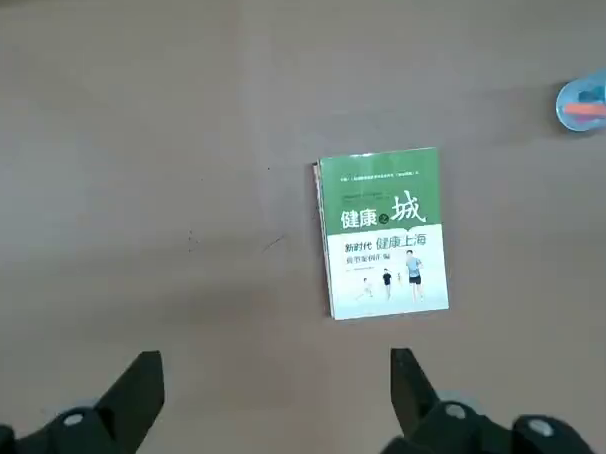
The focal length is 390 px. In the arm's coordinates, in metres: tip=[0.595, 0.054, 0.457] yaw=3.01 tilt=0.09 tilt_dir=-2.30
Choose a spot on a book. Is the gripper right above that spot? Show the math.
Book: at (378, 199)
Going straight down, the gripper lands at: (283, 238)
Error right in the picture: about 0.140 m
Error up in the picture: about 0.058 m
Picture right, in the arm's axes = (cos(yaw), sin(yaw)) = (cos(3.01), sin(3.01)) = (-0.991, 0.131)
Picture up, in the arm's axes = (-sin(yaw), cos(yaw)) = (-0.131, -0.991)
Move = error right * picture right + error up * picture up = 0.140 * (-0.991, 0.131) + 0.058 * (-0.131, -0.991) = (-0.146, -0.039) m
New position = tip + move = (0.595, 0.054) + (-0.146, -0.039) = (0.449, 0.015) m
Length of the move = sqrt((-0.146)^2 + (-0.039)^2) = 0.151 m
Lined up (within 0.02 m)? 0.151 >= 0.02, so no
